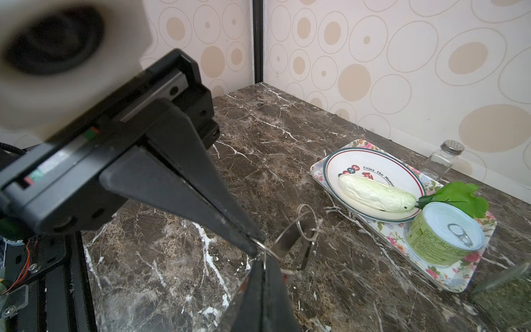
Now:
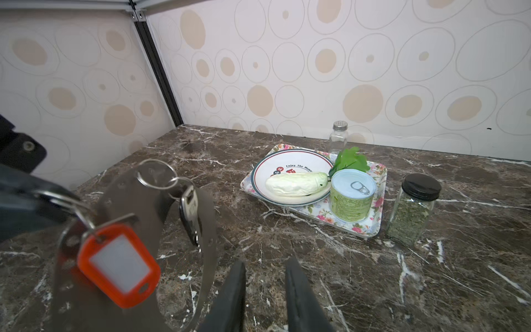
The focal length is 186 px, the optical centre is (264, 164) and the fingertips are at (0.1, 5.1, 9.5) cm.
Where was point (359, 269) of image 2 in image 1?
[422, 316]
